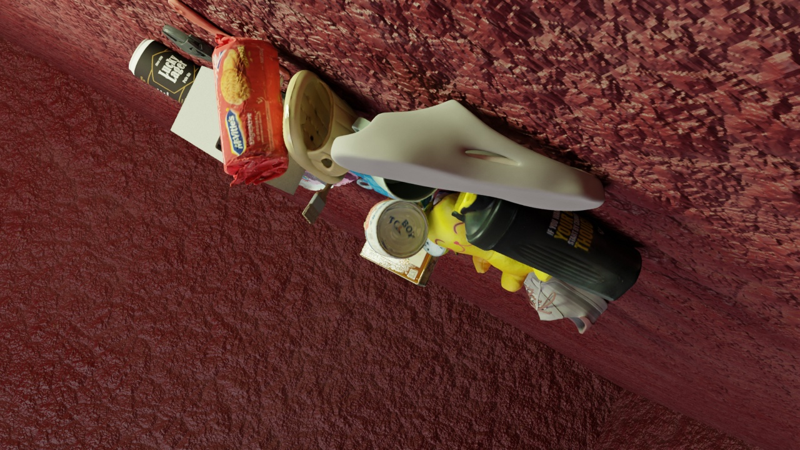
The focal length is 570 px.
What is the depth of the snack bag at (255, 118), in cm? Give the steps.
Opposite edges: (242, 37), (258, 183)
Real size across the line of sight ≈ 17.4 cm
Size in the image = √((258 - 242)² + (183 - 37)²) = 147 px
Distance from the camera = focal length · real size / size in the image = 570 · 17.4 / 147 = 67.5 cm
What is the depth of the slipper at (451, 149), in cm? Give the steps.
Opposite edges: (333, 140), (604, 192)
Real size across the line of sight ≈ 27.0 cm
Size in the image = √((604 - 333)² + (192 - 140)²) = 276 px
Distance from the camera = focal length · real size / size in the image = 570 · 27.0 / 276 = 55.8 cm
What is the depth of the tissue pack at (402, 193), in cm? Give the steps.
Opposite edges: (359, 176), (435, 191)
Real size across the line of sight ≈ 11.3 cm
Size in the image = √((435 - 359)² + (191 - 176)²) = 77 px
Distance from the camera = focal length · real size / size in the image = 570 · 11.3 / 77 = 83.6 cm
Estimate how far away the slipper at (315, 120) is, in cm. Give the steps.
Opposite edges: (319, 78), (319, 180)
Real size across the line of sight ≈ 13.4 cm
Size in the image = 180 - 78 = 102 px
Distance from the camera = focal length · real size / size in the image = 570 · 13.4 / 102 = 74.9 cm
